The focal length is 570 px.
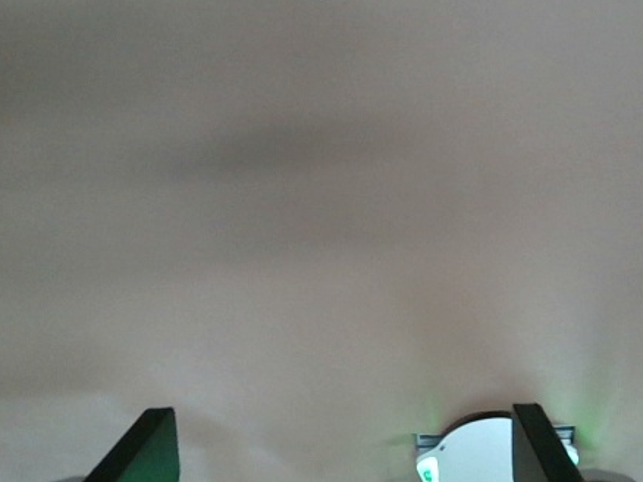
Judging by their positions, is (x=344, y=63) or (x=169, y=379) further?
(x=169, y=379)

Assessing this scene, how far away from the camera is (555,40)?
0.40 meters

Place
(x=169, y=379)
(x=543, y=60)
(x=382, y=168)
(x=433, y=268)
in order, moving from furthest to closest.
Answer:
(x=169, y=379)
(x=433, y=268)
(x=382, y=168)
(x=543, y=60)

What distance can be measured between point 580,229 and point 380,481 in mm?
428

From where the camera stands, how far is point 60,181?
0.53 metres

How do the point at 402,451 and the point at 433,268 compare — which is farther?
the point at 402,451

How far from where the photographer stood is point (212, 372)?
0.65 m

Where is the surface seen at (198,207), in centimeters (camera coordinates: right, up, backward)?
(-11.0, 3.1, -52.9)

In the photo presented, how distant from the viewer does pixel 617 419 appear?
0.63 m

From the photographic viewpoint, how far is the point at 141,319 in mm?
617

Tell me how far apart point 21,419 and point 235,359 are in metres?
0.30

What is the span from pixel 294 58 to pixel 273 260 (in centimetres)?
19.9

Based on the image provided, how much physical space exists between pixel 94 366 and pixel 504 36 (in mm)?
550

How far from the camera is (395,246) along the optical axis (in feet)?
1.73

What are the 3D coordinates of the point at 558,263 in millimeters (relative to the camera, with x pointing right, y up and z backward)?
(224, -22, -517)

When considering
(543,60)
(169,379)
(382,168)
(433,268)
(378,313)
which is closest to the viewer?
(543,60)

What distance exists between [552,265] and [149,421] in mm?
453

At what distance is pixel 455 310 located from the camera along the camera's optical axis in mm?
564

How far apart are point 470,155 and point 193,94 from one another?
233mm

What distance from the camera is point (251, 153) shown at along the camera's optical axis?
490 mm

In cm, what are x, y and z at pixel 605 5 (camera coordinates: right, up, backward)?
(20.7, 17.2, -38.5)

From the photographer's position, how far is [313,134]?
0.47 m

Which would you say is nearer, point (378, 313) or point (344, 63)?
point (344, 63)
